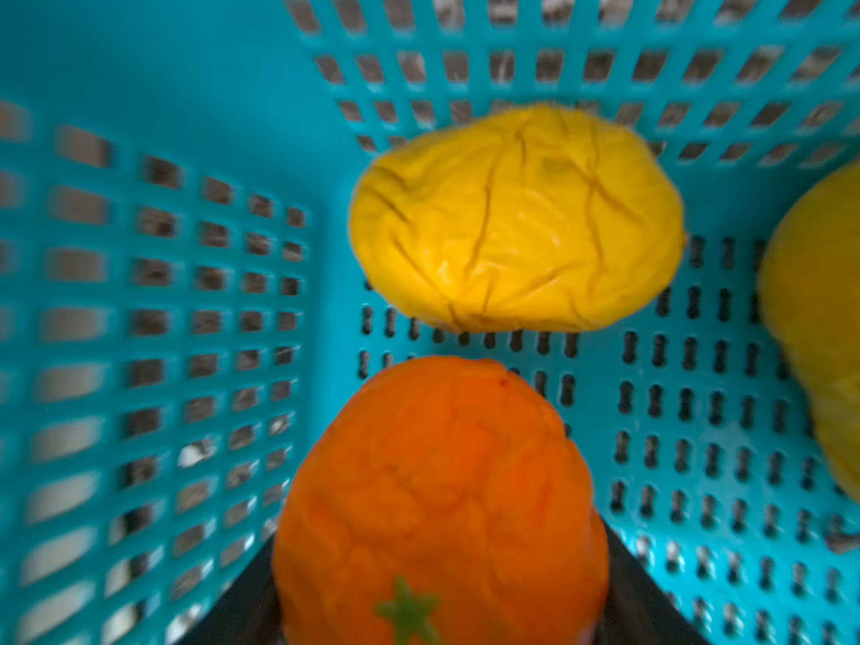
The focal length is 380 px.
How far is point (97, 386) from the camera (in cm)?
7.8
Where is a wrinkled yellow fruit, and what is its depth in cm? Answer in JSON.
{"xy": [515, 217], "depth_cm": 7.5}
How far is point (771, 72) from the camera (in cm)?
7.9
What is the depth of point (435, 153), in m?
0.082
